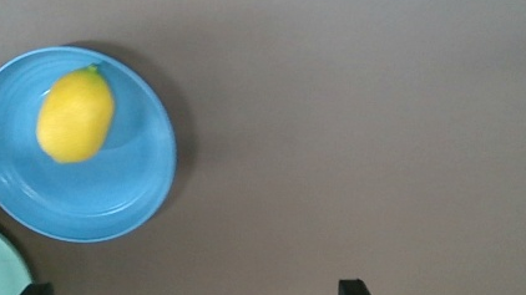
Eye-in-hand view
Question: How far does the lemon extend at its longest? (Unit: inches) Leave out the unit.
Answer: 3.6

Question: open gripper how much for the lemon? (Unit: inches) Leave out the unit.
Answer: 2.3

